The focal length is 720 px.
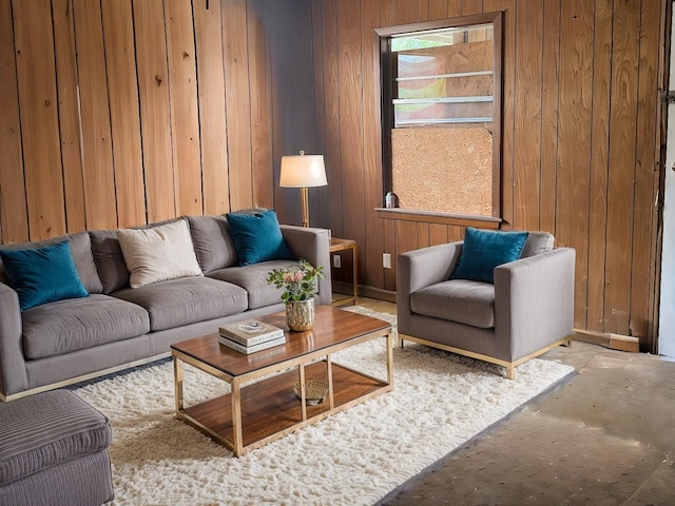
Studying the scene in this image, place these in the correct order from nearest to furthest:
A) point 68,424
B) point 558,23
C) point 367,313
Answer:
point 68,424 → point 558,23 → point 367,313

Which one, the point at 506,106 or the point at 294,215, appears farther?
the point at 294,215

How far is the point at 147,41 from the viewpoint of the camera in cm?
502

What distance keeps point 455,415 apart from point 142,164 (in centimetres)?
288

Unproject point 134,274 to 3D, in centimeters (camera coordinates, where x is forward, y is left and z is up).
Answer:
(458, 129, -14)

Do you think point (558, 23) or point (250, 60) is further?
point (250, 60)

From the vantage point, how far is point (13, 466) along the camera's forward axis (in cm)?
245

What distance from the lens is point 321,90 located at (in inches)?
236

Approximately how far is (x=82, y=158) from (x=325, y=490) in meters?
2.98

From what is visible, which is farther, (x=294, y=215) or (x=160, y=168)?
(x=294, y=215)

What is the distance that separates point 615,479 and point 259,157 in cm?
382

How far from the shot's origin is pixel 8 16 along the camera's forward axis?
4.35 metres

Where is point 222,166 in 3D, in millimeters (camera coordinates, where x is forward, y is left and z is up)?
(5586, 894, 674)

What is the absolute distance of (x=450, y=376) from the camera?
3.99 m

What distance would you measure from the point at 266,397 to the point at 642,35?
2.94 m

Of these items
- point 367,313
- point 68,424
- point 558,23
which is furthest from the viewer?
point 367,313

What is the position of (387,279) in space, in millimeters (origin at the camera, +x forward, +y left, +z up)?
(5801, -403, -216)

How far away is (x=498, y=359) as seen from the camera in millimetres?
3965

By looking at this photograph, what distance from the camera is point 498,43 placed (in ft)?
15.7

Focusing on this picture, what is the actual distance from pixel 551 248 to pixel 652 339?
821mm

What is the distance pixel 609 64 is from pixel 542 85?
448mm

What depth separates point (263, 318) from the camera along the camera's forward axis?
388 centimetres

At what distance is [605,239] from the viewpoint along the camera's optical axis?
14.7 feet
